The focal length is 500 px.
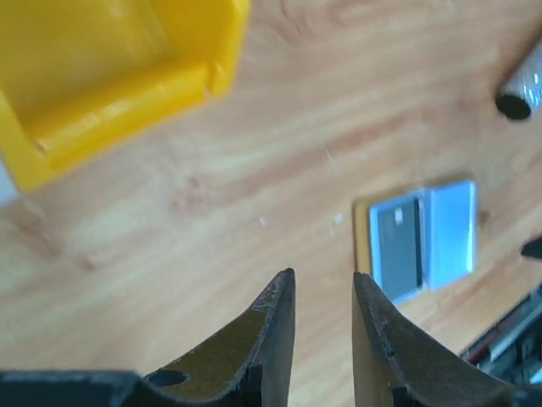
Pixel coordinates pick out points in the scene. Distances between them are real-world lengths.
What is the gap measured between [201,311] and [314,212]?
11.0 cm

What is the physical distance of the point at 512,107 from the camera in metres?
0.470

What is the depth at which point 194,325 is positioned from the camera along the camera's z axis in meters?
0.331

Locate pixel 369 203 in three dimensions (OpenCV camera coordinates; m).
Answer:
(0.082, 0.000, 0.402)

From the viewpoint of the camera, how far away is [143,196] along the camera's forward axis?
0.989 feet

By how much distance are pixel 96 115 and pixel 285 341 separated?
17.2 centimetres

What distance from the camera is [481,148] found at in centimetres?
48.0

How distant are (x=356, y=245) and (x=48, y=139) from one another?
24.8cm

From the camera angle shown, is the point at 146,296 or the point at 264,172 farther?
the point at 264,172

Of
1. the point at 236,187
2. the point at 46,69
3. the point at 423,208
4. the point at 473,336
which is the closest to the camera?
the point at 46,69

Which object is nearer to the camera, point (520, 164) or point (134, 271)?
point (134, 271)

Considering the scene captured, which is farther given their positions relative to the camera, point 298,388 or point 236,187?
point 298,388

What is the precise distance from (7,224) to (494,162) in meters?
0.435

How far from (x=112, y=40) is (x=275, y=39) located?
0.106m

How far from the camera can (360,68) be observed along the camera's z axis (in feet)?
1.243

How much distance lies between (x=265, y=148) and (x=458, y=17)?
0.766 feet

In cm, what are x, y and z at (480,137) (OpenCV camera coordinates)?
(20.9, -6.6, 47.5)

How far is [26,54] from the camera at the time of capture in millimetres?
258

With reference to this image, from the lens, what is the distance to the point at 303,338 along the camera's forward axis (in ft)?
1.263

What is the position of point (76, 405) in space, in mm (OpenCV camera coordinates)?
(-13, 13, 34)

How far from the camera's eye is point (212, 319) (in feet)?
1.109

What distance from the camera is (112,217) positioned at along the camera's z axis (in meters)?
0.294

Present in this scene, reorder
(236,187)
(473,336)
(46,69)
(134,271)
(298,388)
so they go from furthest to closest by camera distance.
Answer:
(473,336)
(298,388)
(236,187)
(134,271)
(46,69)
